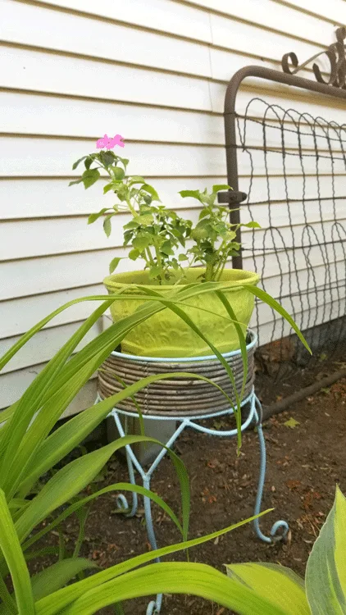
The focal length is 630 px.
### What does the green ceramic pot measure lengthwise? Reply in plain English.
About 238 millimeters, I think.

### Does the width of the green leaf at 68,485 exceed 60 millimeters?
no

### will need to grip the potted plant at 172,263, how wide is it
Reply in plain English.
293 millimeters wide.

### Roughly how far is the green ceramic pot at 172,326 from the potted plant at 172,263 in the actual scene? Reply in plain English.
Just about 151 millimeters.

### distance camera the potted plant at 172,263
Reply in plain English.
Close to 1150 millimeters.

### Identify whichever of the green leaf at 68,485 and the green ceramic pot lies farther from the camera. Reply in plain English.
The green ceramic pot sits farther back.

